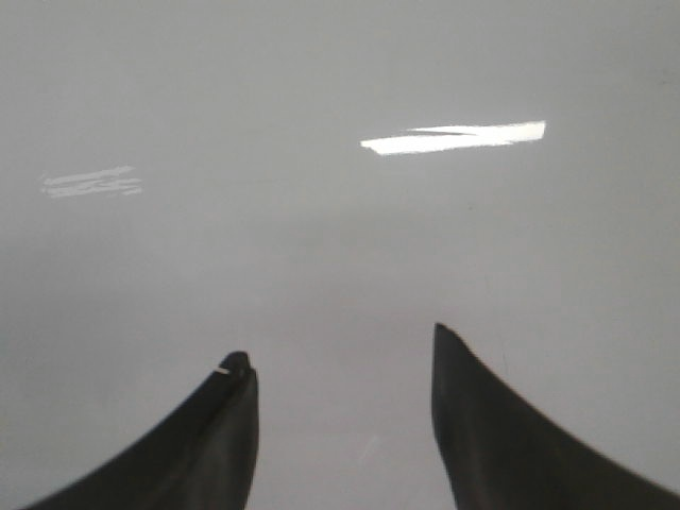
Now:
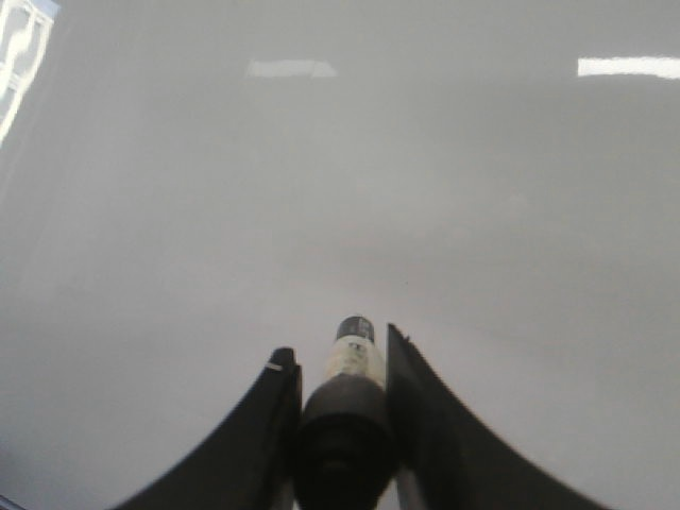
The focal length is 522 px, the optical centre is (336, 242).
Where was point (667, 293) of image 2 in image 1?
[346, 120]
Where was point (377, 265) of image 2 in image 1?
[176, 155]
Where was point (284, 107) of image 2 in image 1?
[87, 59]
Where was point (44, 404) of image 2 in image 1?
out of view
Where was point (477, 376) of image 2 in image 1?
[258, 213]
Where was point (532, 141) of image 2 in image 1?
[255, 48]
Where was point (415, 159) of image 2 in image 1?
[187, 75]
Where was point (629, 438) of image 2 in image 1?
[351, 218]
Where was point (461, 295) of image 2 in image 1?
[236, 159]
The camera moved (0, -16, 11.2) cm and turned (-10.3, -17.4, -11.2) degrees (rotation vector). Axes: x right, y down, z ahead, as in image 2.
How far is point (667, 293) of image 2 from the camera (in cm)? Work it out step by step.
Same point in image 1: (346, 120)
Lens distortion: small
With the camera's turn undone = (346, 120) rotated by (10.3, 17.4, 11.2) degrees = (553, 26)
Disparity in y = 26 - 293 = -267 px
Pixels from centre = 26 - 242 = -216 px
Depth = (focal length × move down - pixels from centre × move ahead) / disparity = (522 × (-16) - (-216) × 11.2) / (-267) = (-8352 - (-2419.2)) / (-267) = -5932.8 / (-267) = 22.2 cm
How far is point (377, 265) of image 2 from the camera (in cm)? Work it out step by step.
Same point in image 1: (176, 155)
Lens distortion: small
With the camera's turn undone = (176, 155) rotated by (10.3, 17.4, 11.2) degrees = (364, 45)
Disparity in y = 45 - 265 = -220 px
Pixels from centre = 45 - 242 = -197 px
Depth = (focal length × move down - pixels from centre × move ahead) / disparity = (522 × (-16) - (-197) × 11.2) / (-220) = (-8352 - (-2206.4)) / (-220) = -6145.6 / (-220) = 27.9 cm
